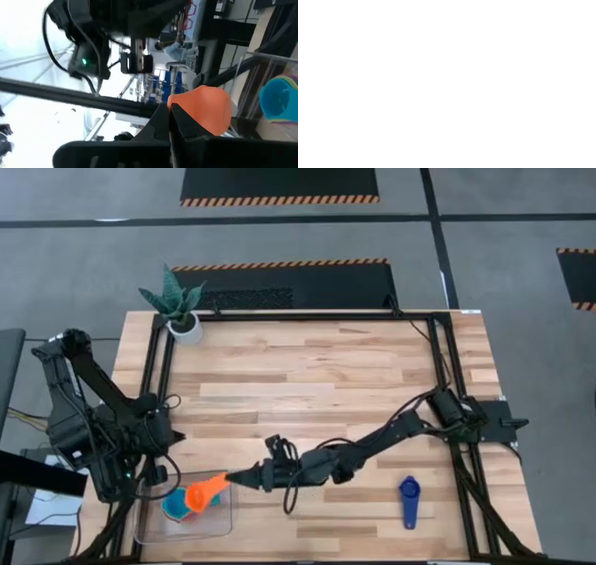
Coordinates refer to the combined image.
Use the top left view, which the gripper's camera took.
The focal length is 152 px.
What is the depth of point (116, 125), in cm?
348.1
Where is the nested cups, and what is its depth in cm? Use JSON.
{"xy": [279, 100], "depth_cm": 26.0}
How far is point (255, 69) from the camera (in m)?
0.391
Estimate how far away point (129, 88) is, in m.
4.341
